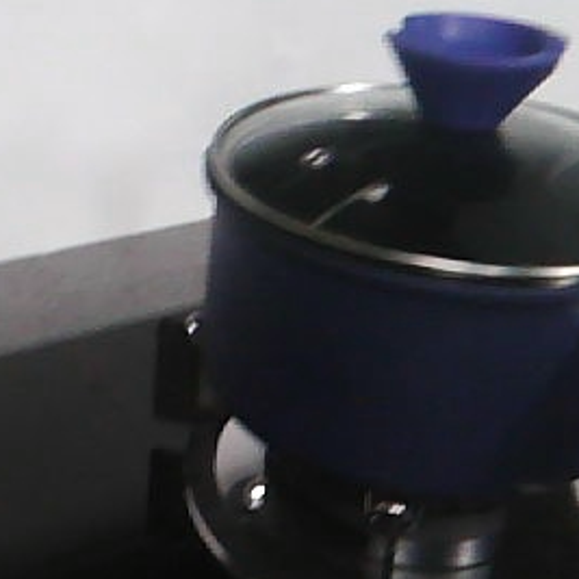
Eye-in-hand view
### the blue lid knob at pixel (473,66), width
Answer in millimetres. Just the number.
44

